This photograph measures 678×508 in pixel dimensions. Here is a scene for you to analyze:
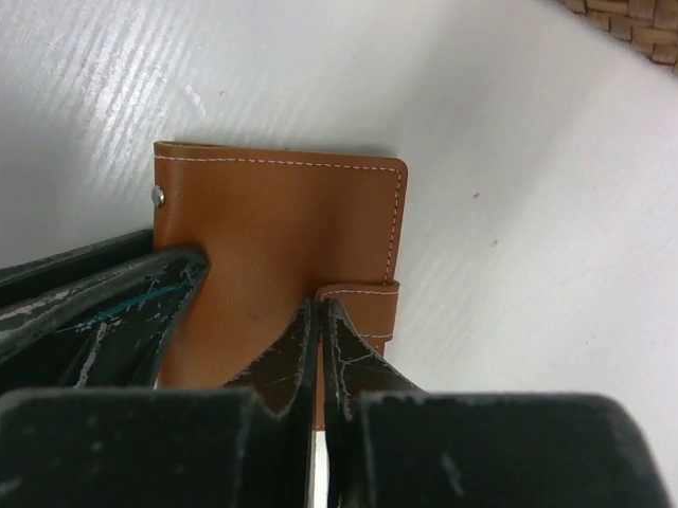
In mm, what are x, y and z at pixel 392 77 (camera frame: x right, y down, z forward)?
(17, -57, 149)

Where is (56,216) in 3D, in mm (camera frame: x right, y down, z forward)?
(-92, -12, 145)

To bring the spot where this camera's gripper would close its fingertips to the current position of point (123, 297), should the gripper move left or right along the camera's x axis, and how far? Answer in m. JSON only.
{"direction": "left", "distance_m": 0.049}

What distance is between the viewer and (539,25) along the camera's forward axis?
0.499 feet

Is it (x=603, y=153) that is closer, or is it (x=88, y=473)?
(x=88, y=473)

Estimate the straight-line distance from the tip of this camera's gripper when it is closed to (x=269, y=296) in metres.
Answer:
0.018

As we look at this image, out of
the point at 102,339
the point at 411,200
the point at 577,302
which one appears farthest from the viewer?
the point at 577,302

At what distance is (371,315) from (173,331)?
6.7 cm

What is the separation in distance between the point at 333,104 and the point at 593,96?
0.093 m

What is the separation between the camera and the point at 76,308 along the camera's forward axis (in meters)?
0.105

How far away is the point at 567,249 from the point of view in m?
0.180

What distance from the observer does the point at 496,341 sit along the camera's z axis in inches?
7.42

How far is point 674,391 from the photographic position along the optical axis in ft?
0.702

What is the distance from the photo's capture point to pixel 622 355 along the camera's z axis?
0.202 m

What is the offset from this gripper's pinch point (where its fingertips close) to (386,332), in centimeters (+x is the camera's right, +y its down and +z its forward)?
(2.3, 1.1, 1.3)

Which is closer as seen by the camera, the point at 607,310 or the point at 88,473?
the point at 88,473

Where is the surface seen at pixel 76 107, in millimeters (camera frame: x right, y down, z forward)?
(-80, -45, 136)

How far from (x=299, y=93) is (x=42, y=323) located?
0.320 ft

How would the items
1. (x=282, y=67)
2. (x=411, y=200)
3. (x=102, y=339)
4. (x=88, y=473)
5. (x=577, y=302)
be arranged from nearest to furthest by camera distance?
1. (x=88, y=473)
2. (x=102, y=339)
3. (x=282, y=67)
4. (x=411, y=200)
5. (x=577, y=302)

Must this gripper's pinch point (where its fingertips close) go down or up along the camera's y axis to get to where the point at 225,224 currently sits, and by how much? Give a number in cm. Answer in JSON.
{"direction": "up", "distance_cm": 2.6}

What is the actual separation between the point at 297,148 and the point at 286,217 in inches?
0.94

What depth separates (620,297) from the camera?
192 millimetres

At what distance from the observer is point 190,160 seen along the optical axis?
13.7 cm

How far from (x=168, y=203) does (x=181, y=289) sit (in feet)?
0.088

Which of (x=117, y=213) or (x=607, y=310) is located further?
(x=607, y=310)

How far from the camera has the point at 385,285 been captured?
15.8cm
